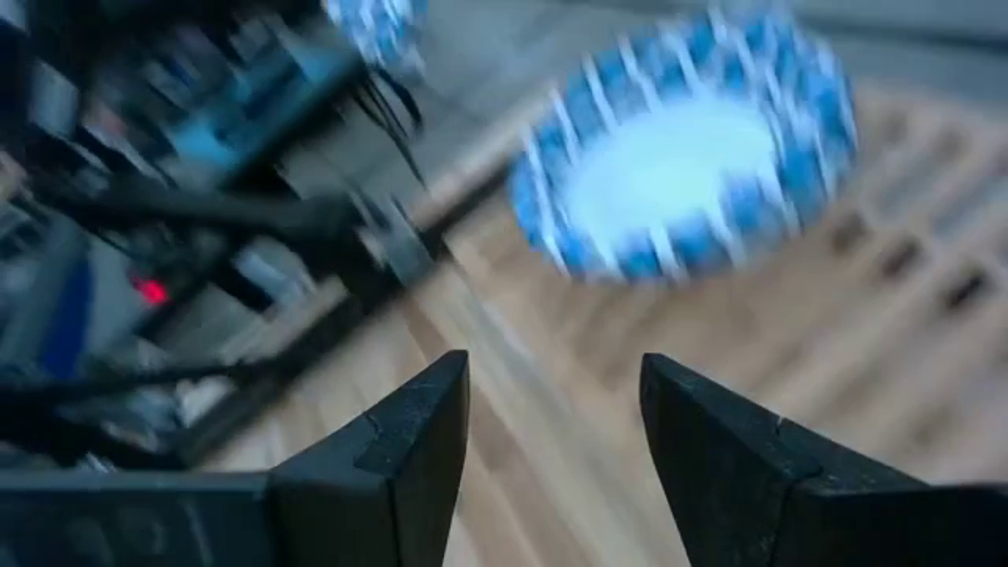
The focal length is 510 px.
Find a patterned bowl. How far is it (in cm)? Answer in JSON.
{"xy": [687, 158], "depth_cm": 28.8}
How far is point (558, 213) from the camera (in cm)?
30.4
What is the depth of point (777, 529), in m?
0.06
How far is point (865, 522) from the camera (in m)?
0.05
